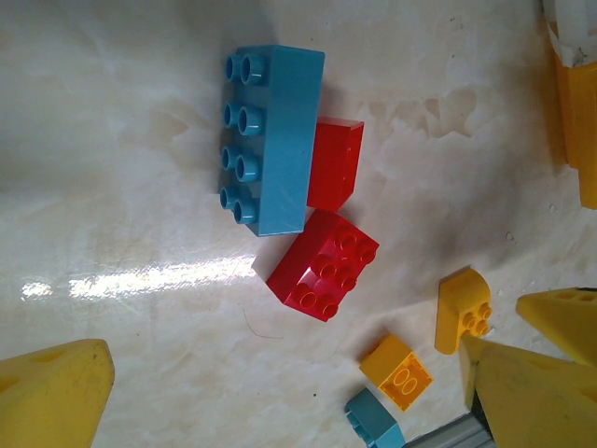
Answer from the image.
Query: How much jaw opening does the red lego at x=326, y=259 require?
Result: 3.7 cm
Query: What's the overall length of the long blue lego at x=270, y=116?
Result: 6.2 cm
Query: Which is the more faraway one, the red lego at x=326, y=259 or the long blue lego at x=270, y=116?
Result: the red lego
